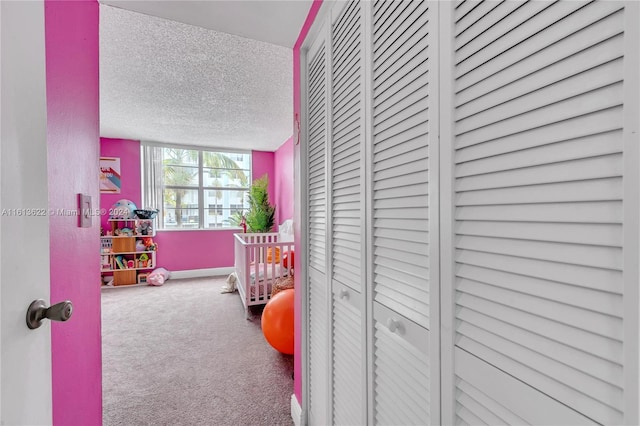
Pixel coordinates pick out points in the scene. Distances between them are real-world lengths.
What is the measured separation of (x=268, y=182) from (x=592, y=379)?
5.53 metres

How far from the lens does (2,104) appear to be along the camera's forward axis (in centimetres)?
52

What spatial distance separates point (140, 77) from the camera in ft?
8.42

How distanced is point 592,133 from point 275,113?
348 cm

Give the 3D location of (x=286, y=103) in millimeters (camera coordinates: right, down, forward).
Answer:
(-382, -1250, 3234)

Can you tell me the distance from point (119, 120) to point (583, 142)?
464cm

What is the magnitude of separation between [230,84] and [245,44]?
703mm

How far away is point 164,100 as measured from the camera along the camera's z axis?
3102 mm

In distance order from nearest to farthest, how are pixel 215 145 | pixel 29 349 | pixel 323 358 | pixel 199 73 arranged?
1. pixel 29 349
2. pixel 323 358
3. pixel 199 73
4. pixel 215 145

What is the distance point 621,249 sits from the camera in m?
0.37

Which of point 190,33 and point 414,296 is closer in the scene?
point 414,296

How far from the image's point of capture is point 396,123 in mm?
804

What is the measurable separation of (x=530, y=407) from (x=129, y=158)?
5752 millimetres

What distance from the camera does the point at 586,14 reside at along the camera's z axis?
1.31ft

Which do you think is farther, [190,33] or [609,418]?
[190,33]

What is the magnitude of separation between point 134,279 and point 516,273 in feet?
17.8

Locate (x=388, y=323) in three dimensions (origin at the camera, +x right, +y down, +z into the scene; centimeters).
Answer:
(19, 31, 81)

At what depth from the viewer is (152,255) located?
477cm

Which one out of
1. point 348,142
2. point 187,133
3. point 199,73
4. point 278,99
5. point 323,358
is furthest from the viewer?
point 187,133

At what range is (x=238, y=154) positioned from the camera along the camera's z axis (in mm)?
5574

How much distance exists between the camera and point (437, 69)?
0.64 m

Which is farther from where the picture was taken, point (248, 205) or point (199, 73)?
point (248, 205)

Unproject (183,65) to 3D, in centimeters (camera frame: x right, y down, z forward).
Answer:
(-114, -124, 238)
